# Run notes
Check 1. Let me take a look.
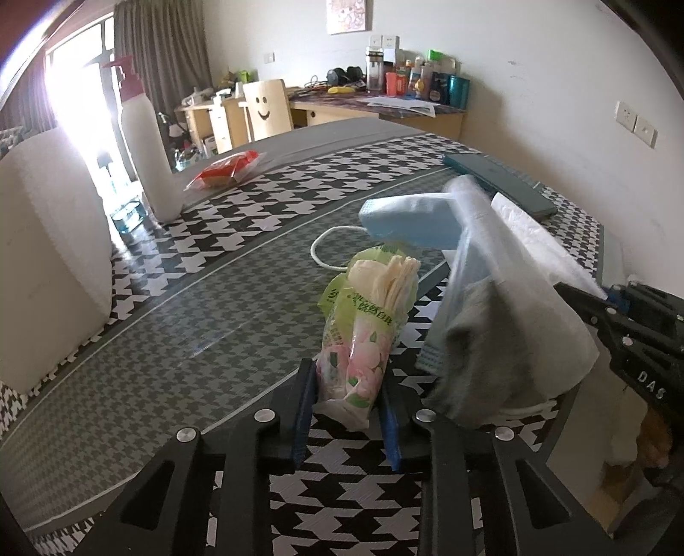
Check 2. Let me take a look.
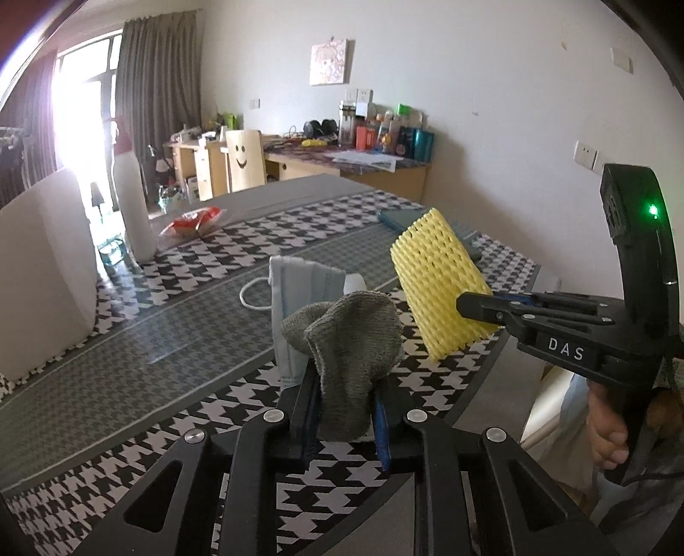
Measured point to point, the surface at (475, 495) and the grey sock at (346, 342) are 73 millimetres apart.
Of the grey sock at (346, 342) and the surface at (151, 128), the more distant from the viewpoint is the surface at (151, 128).
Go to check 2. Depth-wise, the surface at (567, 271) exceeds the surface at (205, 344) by 598 millimetres.
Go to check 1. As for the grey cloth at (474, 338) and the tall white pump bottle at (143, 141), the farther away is the tall white pump bottle.
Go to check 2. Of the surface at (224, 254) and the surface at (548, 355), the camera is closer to the surface at (548, 355).
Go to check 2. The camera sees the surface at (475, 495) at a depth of 54 millimetres.
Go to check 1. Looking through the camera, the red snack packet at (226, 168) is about 257 millimetres away.
